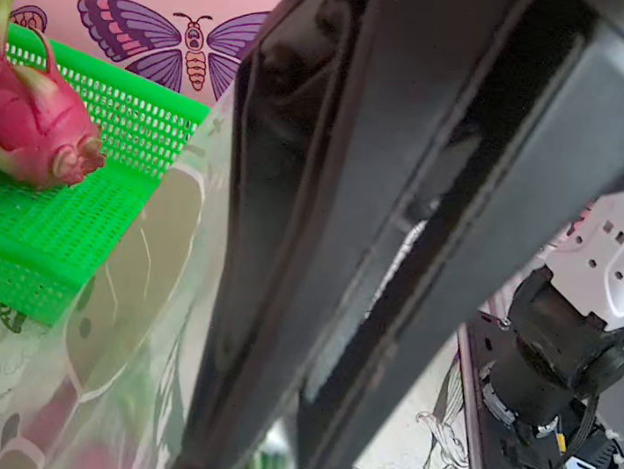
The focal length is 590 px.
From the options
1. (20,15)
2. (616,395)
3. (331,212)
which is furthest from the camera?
(20,15)

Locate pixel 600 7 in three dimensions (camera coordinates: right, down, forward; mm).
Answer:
(42, -31, 86)

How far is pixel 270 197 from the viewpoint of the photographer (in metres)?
0.110

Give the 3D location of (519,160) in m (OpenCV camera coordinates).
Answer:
(0.029, -0.010, 0.085)

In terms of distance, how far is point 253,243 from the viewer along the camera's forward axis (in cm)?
10.3

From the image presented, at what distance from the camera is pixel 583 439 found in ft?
1.889

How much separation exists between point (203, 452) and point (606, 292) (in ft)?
1.464

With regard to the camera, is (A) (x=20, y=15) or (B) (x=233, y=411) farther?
(A) (x=20, y=15)

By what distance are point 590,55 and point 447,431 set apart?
0.499 meters

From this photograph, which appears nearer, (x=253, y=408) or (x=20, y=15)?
(x=253, y=408)

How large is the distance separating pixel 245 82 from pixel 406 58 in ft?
0.168

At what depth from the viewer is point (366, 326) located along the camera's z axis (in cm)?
9.0

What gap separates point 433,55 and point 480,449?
0.515m

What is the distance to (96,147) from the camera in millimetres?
526

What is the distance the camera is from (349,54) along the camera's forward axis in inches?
3.27

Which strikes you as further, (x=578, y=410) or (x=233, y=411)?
(x=578, y=410)

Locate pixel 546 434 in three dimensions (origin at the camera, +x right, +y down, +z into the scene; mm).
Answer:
(200, 157, 562)

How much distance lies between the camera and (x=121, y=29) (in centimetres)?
75.3

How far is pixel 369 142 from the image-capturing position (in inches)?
3.10

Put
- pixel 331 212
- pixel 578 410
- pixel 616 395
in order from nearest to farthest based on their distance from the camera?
1. pixel 331 212
2. pixel 578 410
3. pixel 616 395

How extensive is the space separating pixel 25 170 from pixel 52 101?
0.199 feet

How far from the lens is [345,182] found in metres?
0.079
